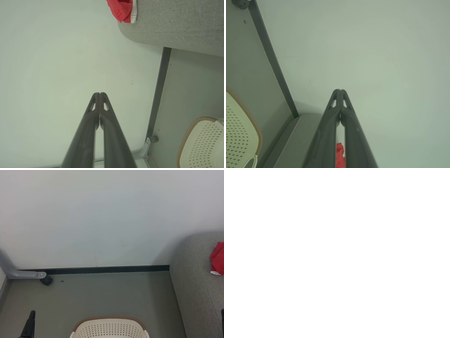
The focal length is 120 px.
Query: does the camera sit more than 10 inches from point 35,89
(Y/N)
Result: Y.
Query: does the camera sit more than 15 inches from point 8,102
(Y/N)
Result: Y.
Query: does the camera sit more than 50 inches from point 25,115
(Y/N)
Result: N.
Query: does the camera sit more than 5.2 inches from point 176,29
(Y/N)
Result: Y.
Query: does the camera sit more than 8 inches from point 70,37
(Y/N)
Result: Y.
